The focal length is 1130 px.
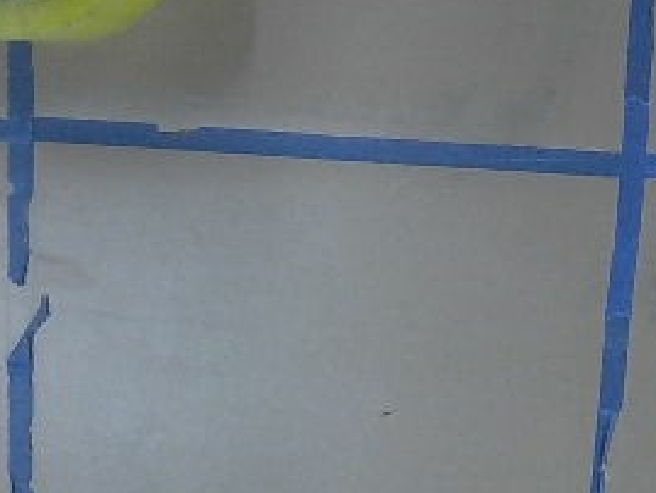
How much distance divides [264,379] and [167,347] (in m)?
0.04

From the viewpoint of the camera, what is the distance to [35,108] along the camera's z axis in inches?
18.77

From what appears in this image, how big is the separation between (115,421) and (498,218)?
7.13 inches

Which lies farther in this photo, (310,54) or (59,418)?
(59,418)

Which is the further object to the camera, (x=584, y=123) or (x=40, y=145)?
(x=40, y=145)

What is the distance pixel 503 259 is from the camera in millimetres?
455

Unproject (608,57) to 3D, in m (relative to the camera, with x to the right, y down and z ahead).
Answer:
(0.109, -0.074, 0.436)

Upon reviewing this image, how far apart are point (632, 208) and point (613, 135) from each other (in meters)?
0.03

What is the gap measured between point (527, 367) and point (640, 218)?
0.08 m

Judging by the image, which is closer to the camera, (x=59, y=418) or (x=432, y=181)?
(x=432, y=181)

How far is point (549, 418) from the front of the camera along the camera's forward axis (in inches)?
18.17

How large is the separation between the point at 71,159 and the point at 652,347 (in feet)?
0.81

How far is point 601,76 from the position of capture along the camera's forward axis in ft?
1.44

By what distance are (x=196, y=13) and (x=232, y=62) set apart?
0.02 metres

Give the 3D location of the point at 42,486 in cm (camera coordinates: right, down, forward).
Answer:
(-11.9, 10.2, 50.1)

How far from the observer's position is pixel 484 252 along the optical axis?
0.46 m

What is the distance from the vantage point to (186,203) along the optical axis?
1.550 feet

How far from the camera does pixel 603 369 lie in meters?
0.46

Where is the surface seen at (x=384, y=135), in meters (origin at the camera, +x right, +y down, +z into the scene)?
(0.022, -0.044, 0.455)

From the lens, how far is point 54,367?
492mm

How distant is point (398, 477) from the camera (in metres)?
0.48
